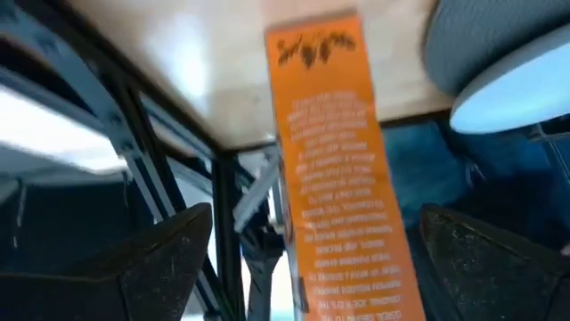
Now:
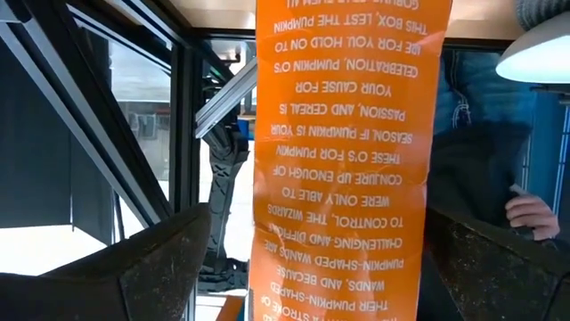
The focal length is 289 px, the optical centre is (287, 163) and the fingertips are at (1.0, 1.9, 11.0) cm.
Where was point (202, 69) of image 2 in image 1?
[234, 178]
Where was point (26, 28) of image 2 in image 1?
[144, 163]
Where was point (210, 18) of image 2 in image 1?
[237, 140]
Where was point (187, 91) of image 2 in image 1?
[225, 196]
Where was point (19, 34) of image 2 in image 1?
[140, 168]
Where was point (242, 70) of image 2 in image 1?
[263, 171]
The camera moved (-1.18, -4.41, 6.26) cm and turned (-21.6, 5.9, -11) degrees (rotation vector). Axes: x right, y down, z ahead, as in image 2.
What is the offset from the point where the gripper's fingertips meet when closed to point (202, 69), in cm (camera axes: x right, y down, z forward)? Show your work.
Same point in image 1: (234, 178)
Lens distortion: small
Without the rotation = (234, 178) rotated by (21.6, -5.9, 11) degrees = (207, 50)
Parallax in y = 50 - 69 = -19 px
Pixels from centre = 50 - 163 = -113 px
Depth = (focal length × move down - pixels from centre × move ahead) / parallax = (289 × (-4.41) - (-113) × 6.26) / (-19) = (-1274.49 - (-707.38)) / (-19) = -567.11 / (-19) = 29.8 cm
Right of the camera = (x - centre x) × depth / focal length = (202 - 287) × 29.8 / 289 = -8.8 cm
Down from the camera = (y - centre y) × depth / focal length = (69 - 163) × 29.8 / 289 = -9.7 cm
Offset = (right, down, depth) - fingertips = (-8.8, -9.7, 29.8) - (1.0, 1.9, 11.0) = (-9.8, -11.6, 18.8) cm
Would the fingertips close on that exact spot? no
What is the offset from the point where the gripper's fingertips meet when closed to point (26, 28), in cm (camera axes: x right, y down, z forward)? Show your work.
Same point in image 1: (144, 163)
Lens distortion: small
Without the rotation = (144, 163) rotated by (21.6, -5.9, 11) degrees = (103, 9)
Parallax in x = 103 - 26 = 77 px
Pixels from centre = 103 - 287 = -184 px
Depth = (focal length × move right - pixels from centre × move ahead) / parallax = (289 × (-1.18) - (-184) × 6.26) / 77 = (-341.02 - (-1151.84)) / 77 = 810.82 / 77 = 10.5 cm
Right of the camera = (x - centre x) × depth / focal length = (26 - 287) × 10.5 / 289 = -9.5 cm
Down from the camera = (y - centre y) × depth / focal length = (28 - 163) × 10.5 / 289 = -4.9 cm
Offset = (right, down, depth) - fingertips = (-9.5, -4.9, 10.5) - (1.0, 1.9, 11.0) = (-10.5, -6.8, -0.5) cm
Would the fingertips close on that exact spot? no
